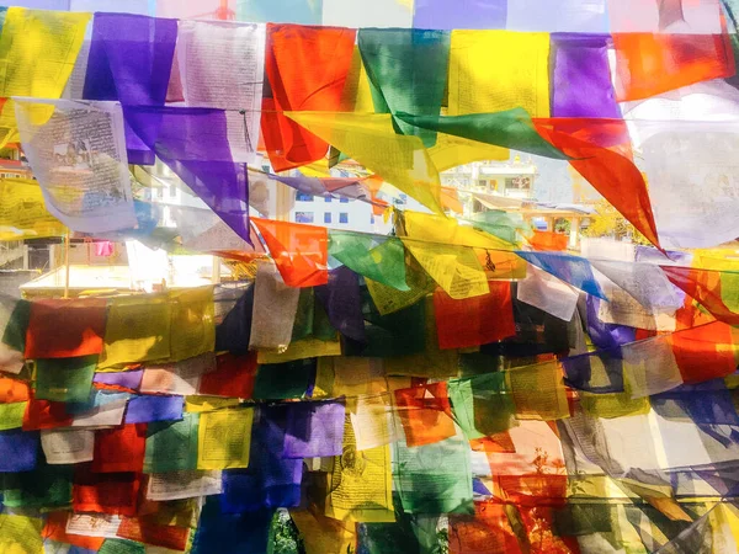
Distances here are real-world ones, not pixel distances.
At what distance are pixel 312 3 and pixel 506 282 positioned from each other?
142cm

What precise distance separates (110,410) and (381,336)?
124cm

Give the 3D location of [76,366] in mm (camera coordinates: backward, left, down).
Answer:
(-3010, 1254, 383)

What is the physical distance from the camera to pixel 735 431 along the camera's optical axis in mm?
3104

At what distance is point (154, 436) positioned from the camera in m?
3.15

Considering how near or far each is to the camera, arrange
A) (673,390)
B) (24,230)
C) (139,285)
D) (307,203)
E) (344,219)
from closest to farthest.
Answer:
1. (24,230)
2. (673,390)
3. (139,285)
4. (344,219)
5. (307,203)

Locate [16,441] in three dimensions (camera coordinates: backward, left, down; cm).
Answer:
(-310, 156, 73)

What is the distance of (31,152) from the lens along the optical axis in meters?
2.24

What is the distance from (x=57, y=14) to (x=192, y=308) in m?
1.26

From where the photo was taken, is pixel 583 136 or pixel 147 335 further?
pixel 147 335

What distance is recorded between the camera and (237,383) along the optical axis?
312cm

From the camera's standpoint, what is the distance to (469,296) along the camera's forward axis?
269 centimetres

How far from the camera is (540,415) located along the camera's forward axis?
302 centimetres

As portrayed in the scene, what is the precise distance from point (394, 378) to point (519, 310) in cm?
64

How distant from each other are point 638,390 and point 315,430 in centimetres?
141

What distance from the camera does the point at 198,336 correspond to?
304 centimetres

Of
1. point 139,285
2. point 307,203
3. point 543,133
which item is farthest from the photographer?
point 307,203

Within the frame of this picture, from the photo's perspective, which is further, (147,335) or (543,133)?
(147,335)

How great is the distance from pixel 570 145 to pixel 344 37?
2.86ft

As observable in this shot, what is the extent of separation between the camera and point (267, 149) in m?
2.62

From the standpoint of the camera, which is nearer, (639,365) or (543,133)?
(543,133)

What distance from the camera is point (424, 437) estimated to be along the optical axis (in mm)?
3105

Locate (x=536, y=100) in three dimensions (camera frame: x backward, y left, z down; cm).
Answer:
(-239, -57, -60)
